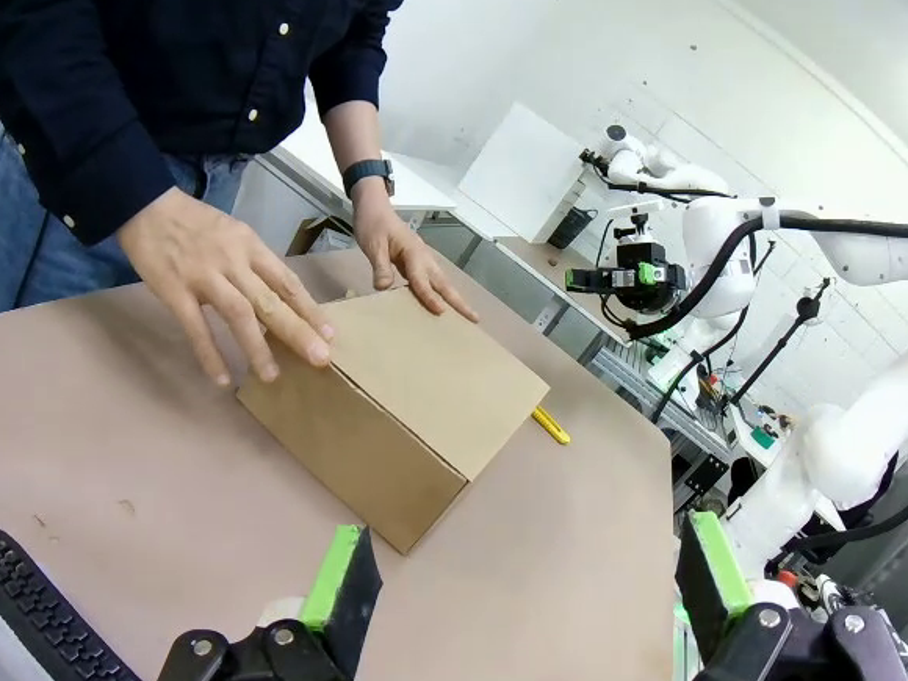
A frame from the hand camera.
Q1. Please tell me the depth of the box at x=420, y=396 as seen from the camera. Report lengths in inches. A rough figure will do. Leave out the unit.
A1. 16

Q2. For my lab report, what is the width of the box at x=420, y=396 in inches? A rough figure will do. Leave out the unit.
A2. 5

